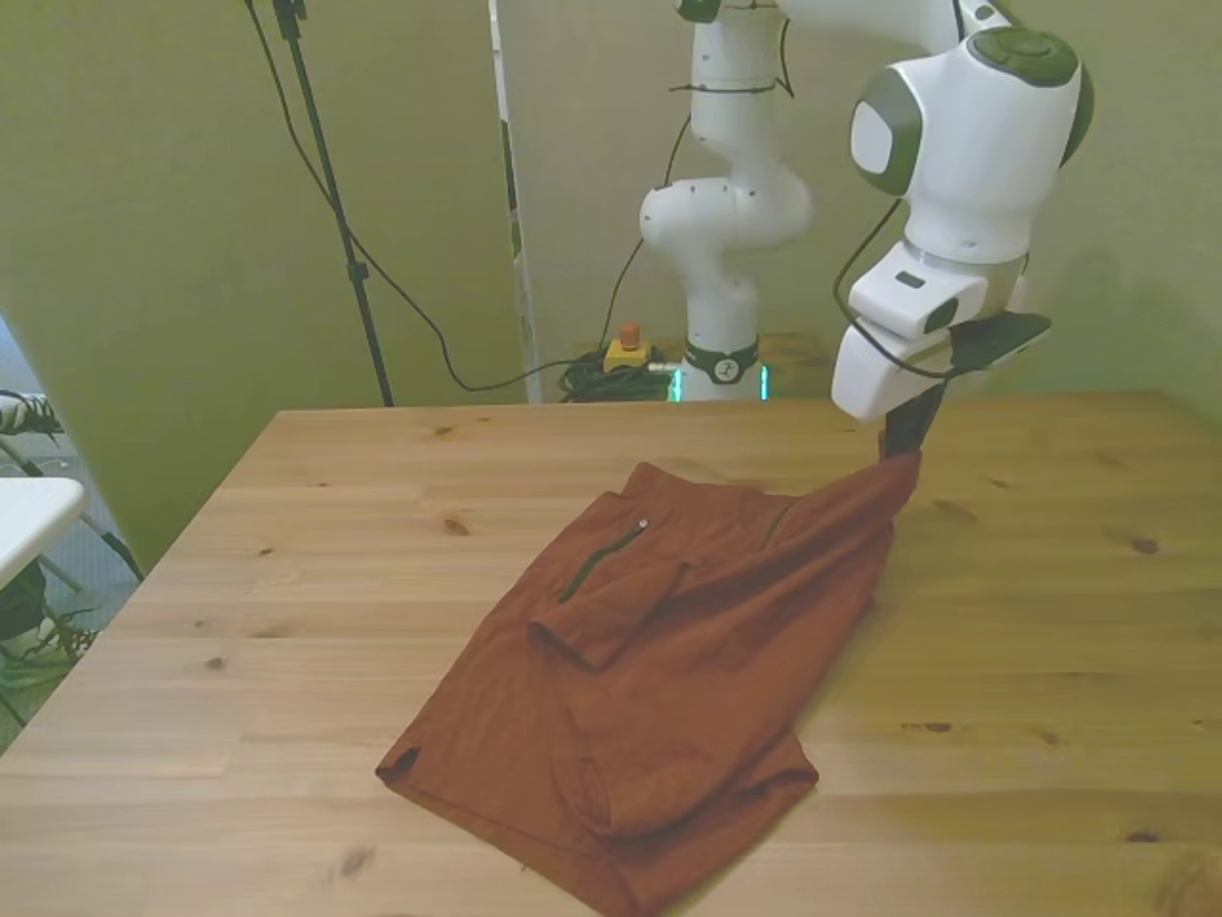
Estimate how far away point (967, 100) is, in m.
0.476
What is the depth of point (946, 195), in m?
0.511
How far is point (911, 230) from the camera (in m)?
0.551
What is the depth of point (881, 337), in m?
0.551
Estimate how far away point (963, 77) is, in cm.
47.8
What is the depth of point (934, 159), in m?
0.510
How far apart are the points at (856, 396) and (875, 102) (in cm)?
21.5
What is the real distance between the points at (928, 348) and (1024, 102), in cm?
18.3
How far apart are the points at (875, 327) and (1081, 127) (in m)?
0.213
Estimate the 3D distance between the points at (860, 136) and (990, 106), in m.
0.129
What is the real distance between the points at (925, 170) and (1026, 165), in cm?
6.4
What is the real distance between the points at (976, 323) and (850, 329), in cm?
9.9
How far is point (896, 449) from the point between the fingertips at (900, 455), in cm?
1.6
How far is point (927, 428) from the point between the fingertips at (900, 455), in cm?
3.8
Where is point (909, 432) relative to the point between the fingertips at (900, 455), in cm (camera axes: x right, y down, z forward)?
-0.8, -2.0, -4.1
